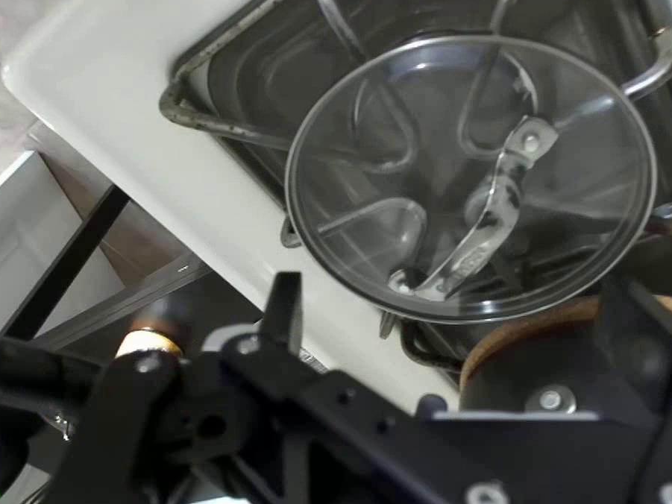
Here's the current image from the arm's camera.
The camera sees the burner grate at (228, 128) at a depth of 27.3cm.
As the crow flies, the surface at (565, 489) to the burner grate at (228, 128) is 23.2cm.
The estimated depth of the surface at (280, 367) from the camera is 11.3cm.
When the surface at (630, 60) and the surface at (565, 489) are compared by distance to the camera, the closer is the surface at (565, 489).
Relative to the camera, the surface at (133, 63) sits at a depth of 29.1cm.
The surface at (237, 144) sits 32.3cm from the camera.
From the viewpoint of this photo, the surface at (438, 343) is 40.6cm away.
